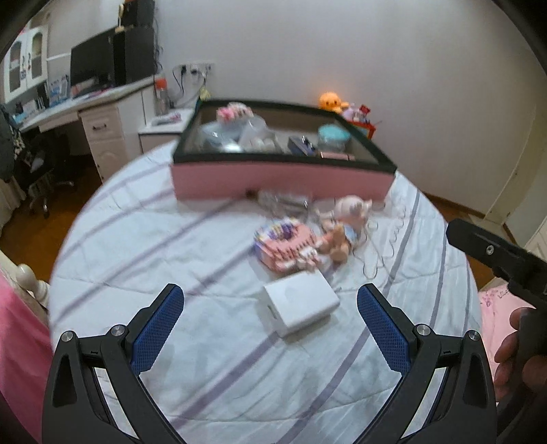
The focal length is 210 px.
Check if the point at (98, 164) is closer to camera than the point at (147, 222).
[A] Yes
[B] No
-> [B]
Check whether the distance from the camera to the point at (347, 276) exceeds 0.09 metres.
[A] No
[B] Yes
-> [B]
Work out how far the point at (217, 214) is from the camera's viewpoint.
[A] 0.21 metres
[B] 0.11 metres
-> [A]
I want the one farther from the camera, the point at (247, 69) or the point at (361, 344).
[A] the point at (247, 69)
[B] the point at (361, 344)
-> [A]
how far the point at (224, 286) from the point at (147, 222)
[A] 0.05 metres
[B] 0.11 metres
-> [B]
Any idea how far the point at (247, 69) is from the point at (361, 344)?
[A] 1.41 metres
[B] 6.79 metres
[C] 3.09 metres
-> [A]
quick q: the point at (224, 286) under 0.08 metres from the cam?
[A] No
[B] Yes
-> [A]
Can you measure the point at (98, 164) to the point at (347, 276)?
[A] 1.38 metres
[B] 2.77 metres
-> [A]
